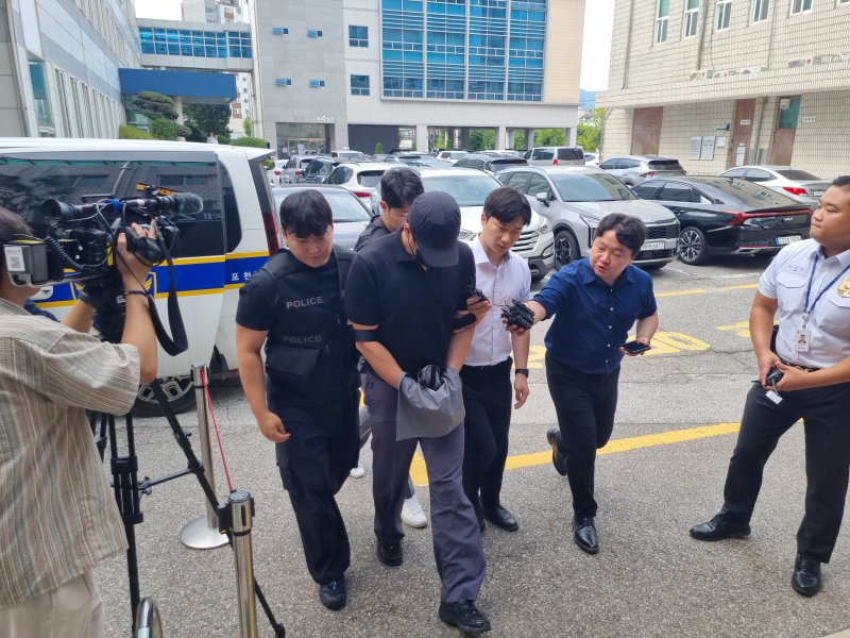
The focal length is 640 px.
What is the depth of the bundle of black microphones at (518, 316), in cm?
253.7
